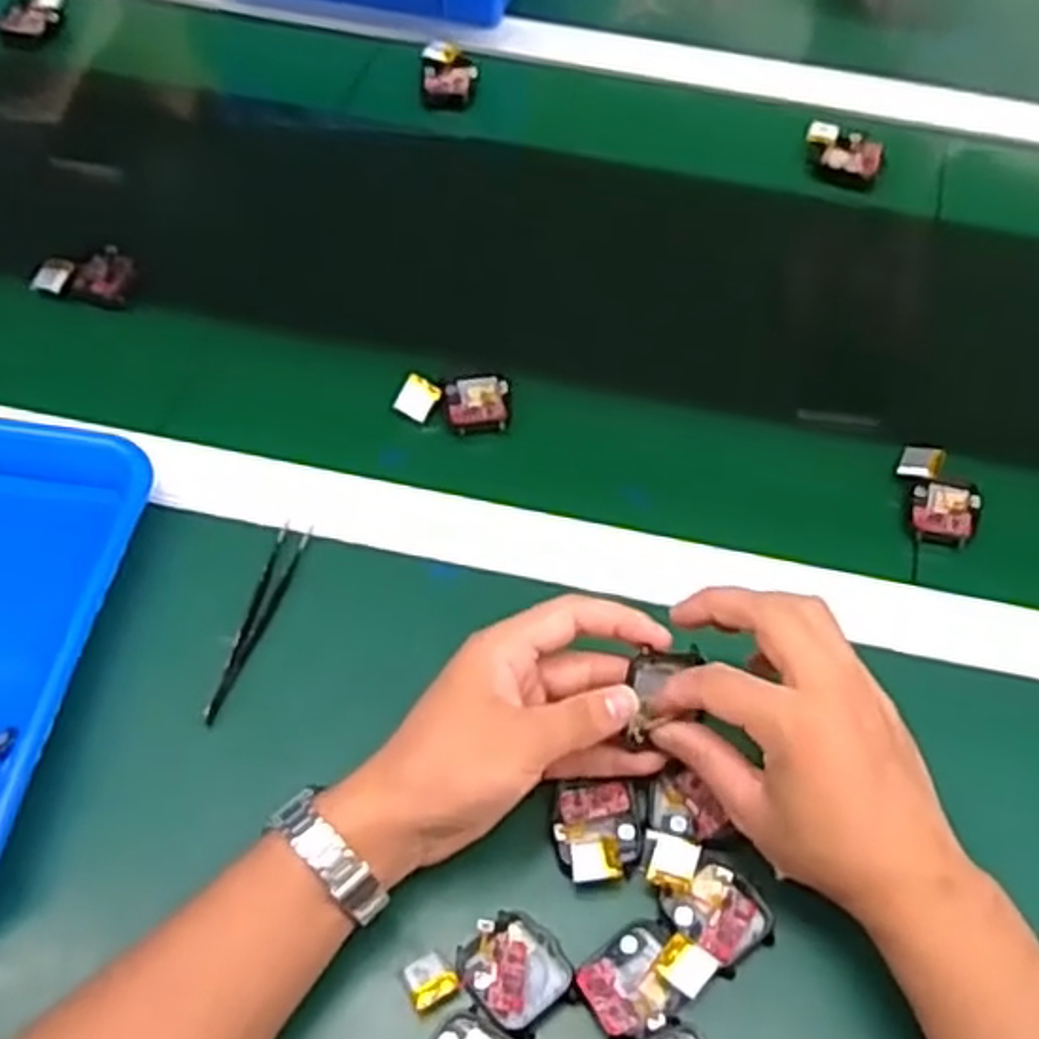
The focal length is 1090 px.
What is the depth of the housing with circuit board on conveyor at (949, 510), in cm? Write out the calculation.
Edge pixels: (907, 513), (980, 513)
True size across the view ≈ 3.9 cm
Size in the image = 980 − 907 = 73 px
Distance = focal length × true size / size in the image = 1090 × 3.9 / 73 = 58.2 cm
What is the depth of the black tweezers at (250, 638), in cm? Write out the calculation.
Edge pixels: (293, 530), (209, 728)
True size across the view ≈ 10.5 cm
Size in the image = √((293 − 209)² + (728 − 530)²) = 215 px
Distance = focal length × true size / size in the image = 1090 × 10.5 / 215 = 53.2 cm
